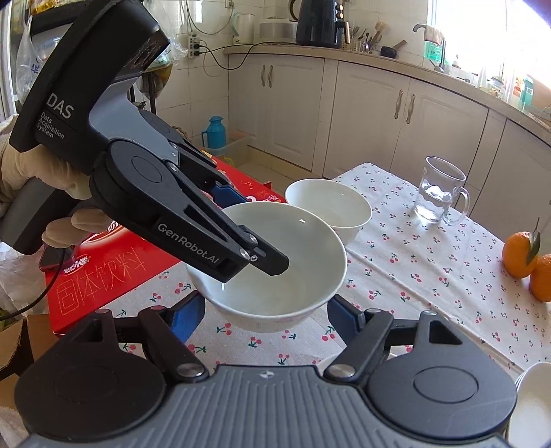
In this image, the depth of pixel (367, 143) is roughly 1.131 metres.
The distance between the camera and pixel (464, 176) comes out to 0.328 metres.
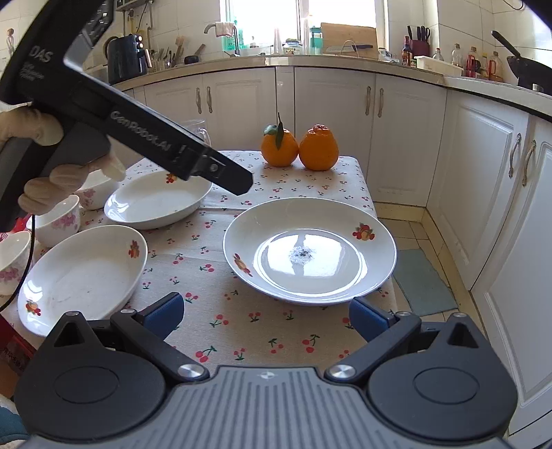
In this image, the depth of pixel (414, 294) is roughly 0.888 metres.
The distance between the camera and pixel (401, 226) comes out to 1.259 metres.
